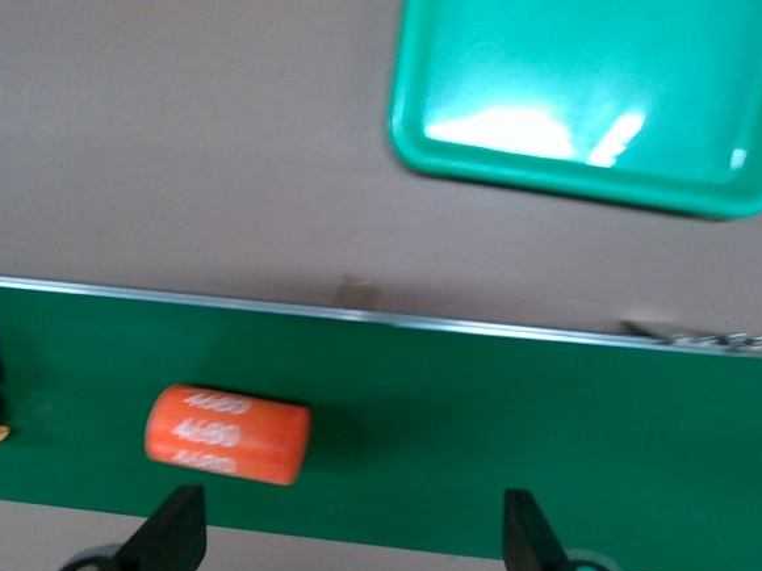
Query: what's the in-plane offset to the green tray near (661, 104) from the tool tip's line
Measure in mm. Answer in JSON. Count left and down as positive.
Result: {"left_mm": -187, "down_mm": -178}
Query: Along the approach axis only, how far from the fingertips to the green tray near (661, 104) in mm? Answer in JSON.
Result: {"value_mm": 182}
